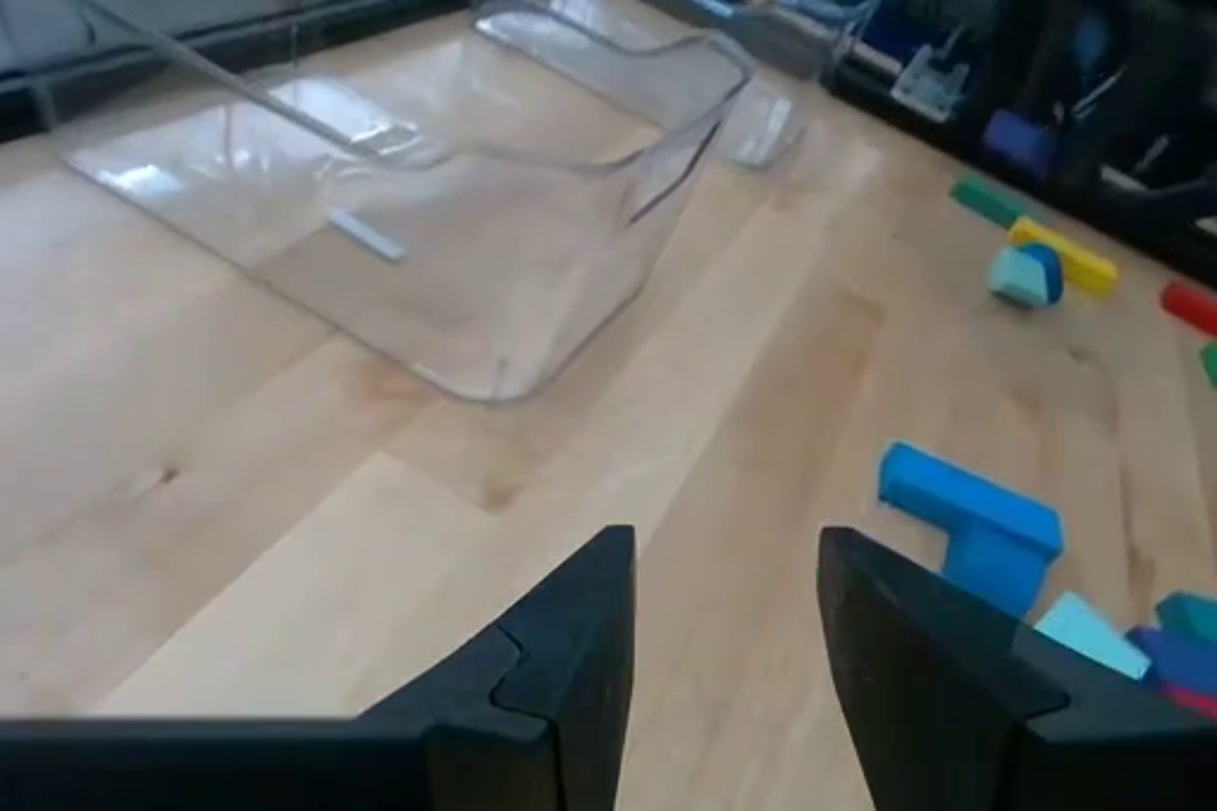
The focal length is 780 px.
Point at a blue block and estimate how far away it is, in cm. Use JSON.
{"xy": [927, 487], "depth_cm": 31.2}
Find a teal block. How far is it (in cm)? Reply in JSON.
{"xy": [1213, 621], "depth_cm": 30.9}
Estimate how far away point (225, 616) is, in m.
0.21
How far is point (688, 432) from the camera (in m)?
0.31
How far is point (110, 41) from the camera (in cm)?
34.2
